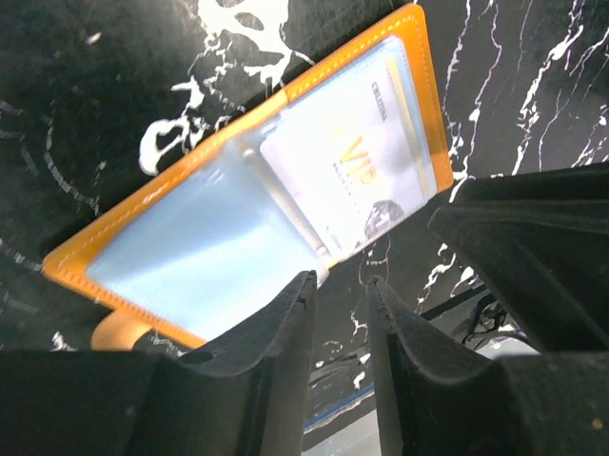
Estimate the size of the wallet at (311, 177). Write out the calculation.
Physical size ≈ 15.7 cm
Endpoints: (116, 310), (437, 92)
Apparent size = √((437 - 116)² + (310 - 92)²) = 388 px
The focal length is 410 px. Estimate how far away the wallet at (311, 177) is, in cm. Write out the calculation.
Distance from the camera = focal length · physical size / apparent size = 410 · 15.7 / 388 = 16.6 cm
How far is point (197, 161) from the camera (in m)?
0.141
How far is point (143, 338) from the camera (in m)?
0.187
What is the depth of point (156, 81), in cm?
12.2
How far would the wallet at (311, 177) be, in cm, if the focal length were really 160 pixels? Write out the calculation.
Distance from the camera = focal length · physical size / apparent size = 160 · 15.7 / 388 = 6.5 cm
